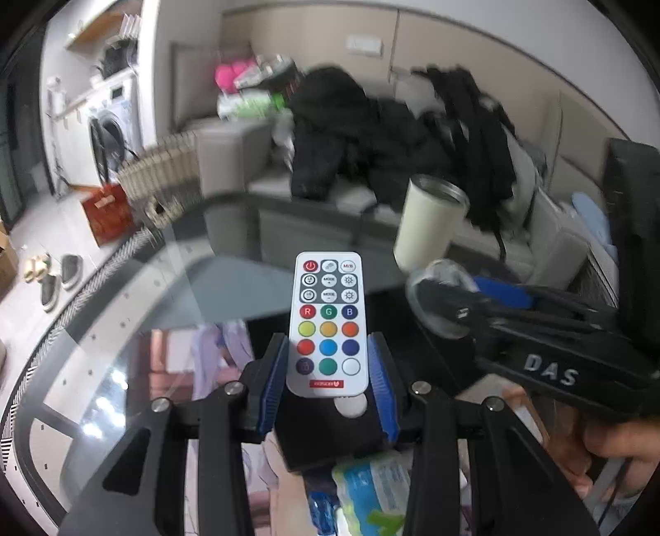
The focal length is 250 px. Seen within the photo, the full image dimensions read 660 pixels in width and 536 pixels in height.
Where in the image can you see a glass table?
(136,313)

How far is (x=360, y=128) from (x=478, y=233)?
513 millimetres

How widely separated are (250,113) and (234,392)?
0.898m

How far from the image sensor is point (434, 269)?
5.44 inches

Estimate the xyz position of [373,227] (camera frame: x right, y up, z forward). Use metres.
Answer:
(0.083, 0.086, 0.453)

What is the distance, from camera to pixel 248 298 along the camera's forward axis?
298mm

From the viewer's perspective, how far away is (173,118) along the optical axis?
928 millimetres

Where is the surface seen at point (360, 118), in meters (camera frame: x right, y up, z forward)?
(0.116, 0.561, 0.781)

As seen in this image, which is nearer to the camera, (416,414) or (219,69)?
(416,414)

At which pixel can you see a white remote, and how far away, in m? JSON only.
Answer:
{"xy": [328, 322], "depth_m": 0.127}

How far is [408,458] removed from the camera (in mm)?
160

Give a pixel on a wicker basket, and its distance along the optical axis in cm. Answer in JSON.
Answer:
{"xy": [165, 173], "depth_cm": 78.0}

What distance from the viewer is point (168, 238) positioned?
14.52 inches

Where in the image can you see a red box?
(108,215)

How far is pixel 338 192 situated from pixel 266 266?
44.1 cm

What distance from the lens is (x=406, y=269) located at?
0.352m

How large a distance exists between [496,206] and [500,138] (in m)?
0.217

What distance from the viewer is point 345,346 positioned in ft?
0.394

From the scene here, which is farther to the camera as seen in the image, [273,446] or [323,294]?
[273,446]

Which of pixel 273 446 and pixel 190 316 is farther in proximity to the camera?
pixel 190 316

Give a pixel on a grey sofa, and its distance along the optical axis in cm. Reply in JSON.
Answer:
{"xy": [231, 157], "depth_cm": 64.3}

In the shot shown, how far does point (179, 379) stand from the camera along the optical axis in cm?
20.2

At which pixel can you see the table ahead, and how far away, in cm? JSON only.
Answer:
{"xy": [275, 288], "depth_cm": 31.9}
